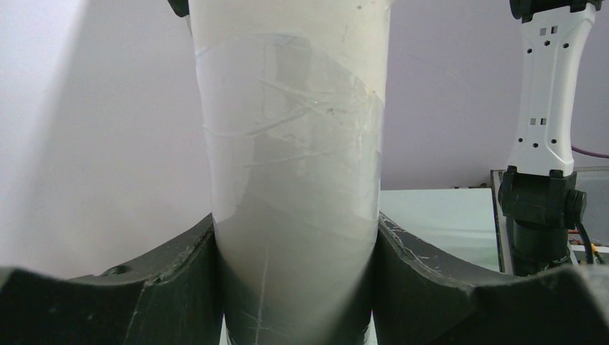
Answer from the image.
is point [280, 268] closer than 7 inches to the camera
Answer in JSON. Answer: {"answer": true}
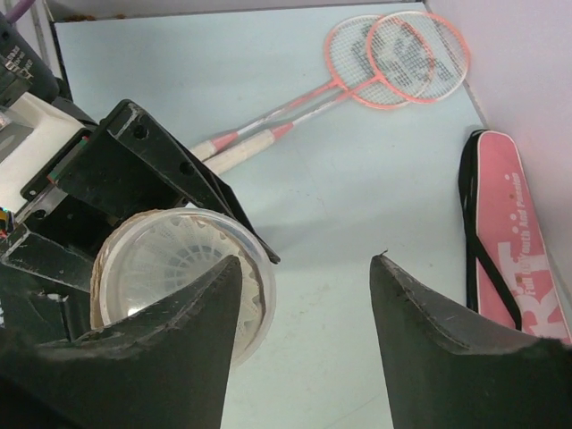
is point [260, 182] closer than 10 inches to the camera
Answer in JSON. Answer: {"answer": false}
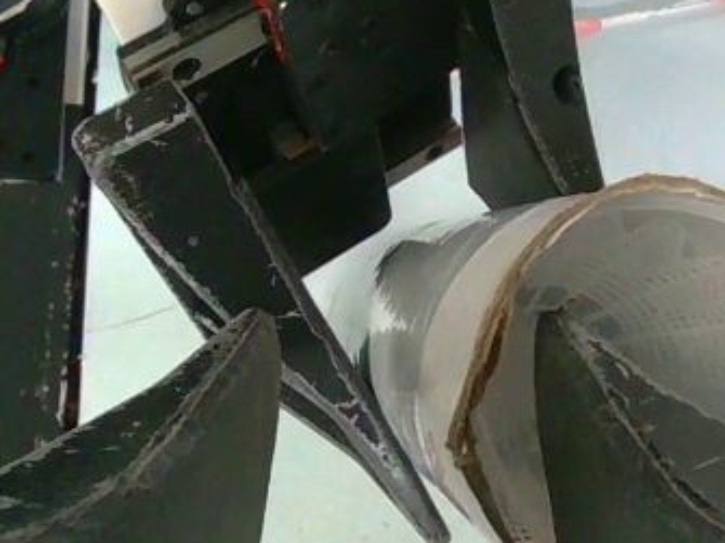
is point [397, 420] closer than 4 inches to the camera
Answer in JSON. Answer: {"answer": false}
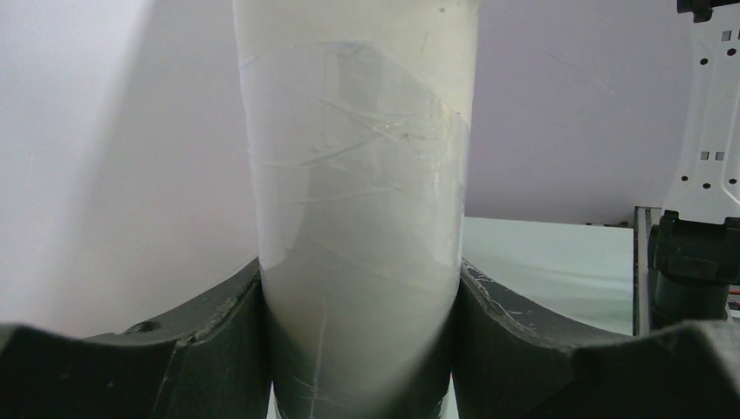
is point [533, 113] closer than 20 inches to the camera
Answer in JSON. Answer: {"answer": false}
